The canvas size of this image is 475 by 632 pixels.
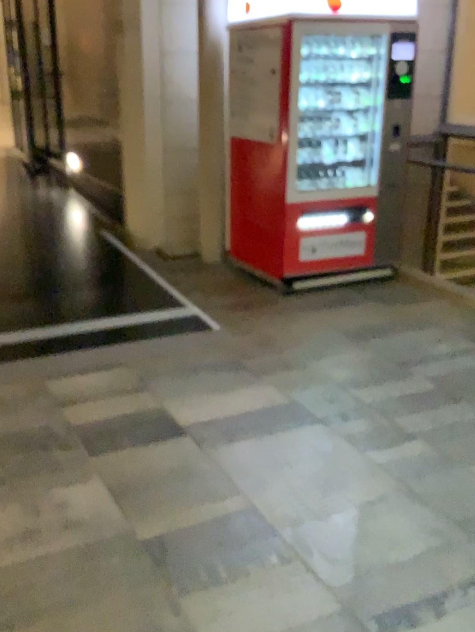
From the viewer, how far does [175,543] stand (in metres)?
2.51

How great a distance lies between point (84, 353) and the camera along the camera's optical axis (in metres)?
4.14

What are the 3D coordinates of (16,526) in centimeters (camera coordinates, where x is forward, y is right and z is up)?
(259, -79, -75)

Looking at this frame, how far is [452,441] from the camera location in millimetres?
3211

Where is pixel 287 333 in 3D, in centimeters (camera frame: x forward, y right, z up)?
(450, 30, -11)

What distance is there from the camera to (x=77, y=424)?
335 cm

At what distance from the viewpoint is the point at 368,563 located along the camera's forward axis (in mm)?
2422

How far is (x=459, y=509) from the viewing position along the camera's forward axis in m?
2.72

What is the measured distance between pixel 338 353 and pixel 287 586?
2.03 meters

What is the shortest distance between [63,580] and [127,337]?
7.11ft

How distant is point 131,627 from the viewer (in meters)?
2.13

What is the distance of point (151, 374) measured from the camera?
3.88 meters

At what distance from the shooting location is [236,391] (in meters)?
3.70

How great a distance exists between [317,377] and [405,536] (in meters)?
1.39

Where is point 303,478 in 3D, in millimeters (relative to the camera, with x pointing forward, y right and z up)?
(2912, 263, -646)
